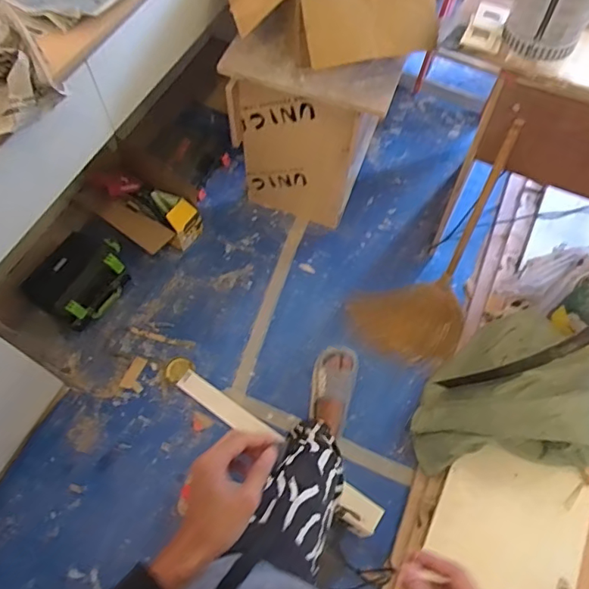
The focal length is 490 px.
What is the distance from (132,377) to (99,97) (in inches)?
34.03

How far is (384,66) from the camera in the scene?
1.35 meters

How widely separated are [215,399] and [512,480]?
904mm

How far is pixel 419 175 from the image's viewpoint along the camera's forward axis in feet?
6.79

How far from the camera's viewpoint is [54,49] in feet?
3.23

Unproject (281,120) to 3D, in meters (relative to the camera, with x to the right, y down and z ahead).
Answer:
(-0.042, -0.555, 1.569)

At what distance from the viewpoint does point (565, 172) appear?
1.32 m

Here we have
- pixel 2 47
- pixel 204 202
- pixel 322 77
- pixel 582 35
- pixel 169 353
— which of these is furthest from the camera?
pixel 204 202

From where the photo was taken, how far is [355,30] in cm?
125.1

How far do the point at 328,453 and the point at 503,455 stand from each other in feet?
2.43

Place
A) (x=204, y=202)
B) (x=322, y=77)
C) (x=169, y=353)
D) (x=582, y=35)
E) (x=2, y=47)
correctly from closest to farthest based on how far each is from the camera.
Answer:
(x=2, y=47) → (x=582, y=35) → (x=322, y=77) → (x=169, y=353) → (x=204, y=202)

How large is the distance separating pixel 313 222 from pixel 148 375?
0.84m

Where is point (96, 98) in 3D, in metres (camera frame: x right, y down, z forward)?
(-0.450, -0.445, 1.116)

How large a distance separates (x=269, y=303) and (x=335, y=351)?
18.43 inches

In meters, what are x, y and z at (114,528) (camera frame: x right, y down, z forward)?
(-0.516, 0.671, 1.411)

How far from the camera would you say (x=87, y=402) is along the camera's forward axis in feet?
5.09

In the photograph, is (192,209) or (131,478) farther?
(192,209)

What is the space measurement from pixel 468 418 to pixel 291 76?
1073mm

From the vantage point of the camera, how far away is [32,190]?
1040 millimetres

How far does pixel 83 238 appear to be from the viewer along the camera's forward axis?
1.66 m

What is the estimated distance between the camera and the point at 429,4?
1.24m

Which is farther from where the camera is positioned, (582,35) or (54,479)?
(54,479)
